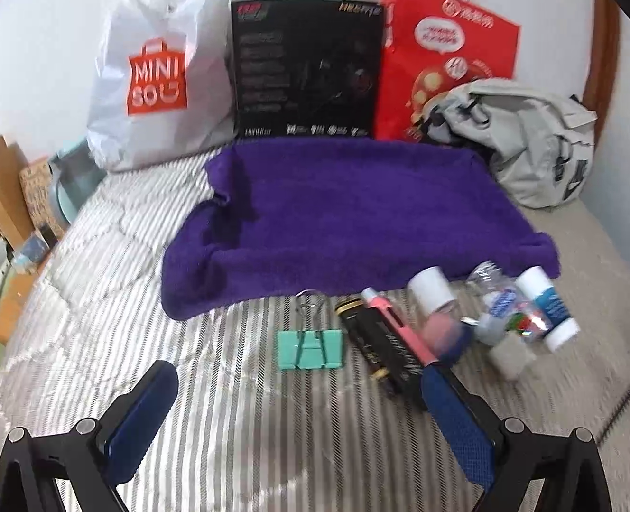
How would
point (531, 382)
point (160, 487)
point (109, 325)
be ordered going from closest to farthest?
point (160, 487)
point (531, 382)
point (109, 325)

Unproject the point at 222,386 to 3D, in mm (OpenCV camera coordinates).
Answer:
(-62, 87, 174)

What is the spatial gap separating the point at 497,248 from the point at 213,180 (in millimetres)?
285

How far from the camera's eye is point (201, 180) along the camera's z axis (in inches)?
13.98

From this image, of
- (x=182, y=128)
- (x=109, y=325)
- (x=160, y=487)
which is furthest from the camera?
(x=182, y=128)

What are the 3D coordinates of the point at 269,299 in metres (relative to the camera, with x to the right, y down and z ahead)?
(-0.036, 0.034, 0.227)

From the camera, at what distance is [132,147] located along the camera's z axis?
13.44 inches

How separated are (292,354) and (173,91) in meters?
0.34

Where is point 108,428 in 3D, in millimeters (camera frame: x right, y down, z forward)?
(-57, 47, 55)

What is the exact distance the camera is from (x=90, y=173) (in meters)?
0.38

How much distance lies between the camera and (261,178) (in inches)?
13.26

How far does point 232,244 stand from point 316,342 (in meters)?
0.12

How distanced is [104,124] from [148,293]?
0.982 feet

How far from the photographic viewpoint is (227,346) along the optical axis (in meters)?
0.20

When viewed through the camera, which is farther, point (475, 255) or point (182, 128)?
point (182, 128)

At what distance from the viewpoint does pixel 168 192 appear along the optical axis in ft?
1.10

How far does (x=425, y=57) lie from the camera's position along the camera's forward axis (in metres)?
0.32

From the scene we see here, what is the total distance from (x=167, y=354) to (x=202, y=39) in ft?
1.19

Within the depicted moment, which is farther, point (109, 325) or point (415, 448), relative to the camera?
point (109, 325)

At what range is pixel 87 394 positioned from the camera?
6.09 inches

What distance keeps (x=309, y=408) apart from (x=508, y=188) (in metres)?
0.40

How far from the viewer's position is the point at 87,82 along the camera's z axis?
0.37m
